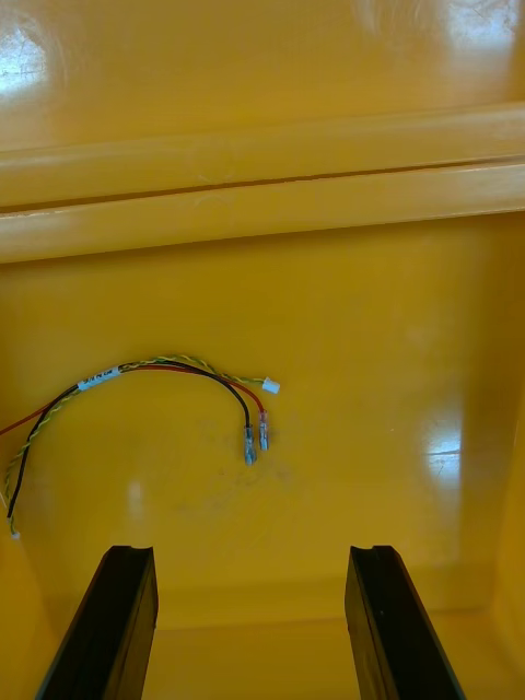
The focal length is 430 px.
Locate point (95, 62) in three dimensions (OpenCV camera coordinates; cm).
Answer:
(-6.3, -11.5, 17.2)

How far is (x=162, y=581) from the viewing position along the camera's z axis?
281mm

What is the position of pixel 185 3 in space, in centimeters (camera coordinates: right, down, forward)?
(-2.6, -13.4, 16.5)

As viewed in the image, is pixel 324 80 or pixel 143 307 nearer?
pixel 324 80

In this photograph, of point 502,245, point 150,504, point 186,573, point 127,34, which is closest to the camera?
point 127,34

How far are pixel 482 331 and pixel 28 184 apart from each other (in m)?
0.209

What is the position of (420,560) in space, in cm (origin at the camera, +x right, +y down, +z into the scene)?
(10.8, 13.7, 27.7)

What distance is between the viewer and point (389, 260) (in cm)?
20.4

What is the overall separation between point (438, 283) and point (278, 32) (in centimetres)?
12.9

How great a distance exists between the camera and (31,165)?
0.128 meters

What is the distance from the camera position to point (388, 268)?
0.206 meters

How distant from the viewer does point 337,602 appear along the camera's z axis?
29.1cm

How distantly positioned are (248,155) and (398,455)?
187mm

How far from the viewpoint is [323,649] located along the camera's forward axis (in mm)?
283

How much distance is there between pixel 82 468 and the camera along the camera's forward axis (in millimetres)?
245

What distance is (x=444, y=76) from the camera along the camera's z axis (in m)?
0.176

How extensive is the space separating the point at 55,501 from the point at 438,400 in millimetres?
227

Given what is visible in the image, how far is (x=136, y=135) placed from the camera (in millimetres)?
182

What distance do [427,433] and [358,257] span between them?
10.9cm

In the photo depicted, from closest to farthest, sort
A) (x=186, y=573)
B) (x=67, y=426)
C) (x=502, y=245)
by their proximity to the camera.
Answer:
(x=502, y=245)
(x=67, y=426)
(x=186, y=573)

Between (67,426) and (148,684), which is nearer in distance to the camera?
(67,426)

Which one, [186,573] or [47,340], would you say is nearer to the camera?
[47,340]

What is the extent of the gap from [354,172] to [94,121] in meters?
0.117
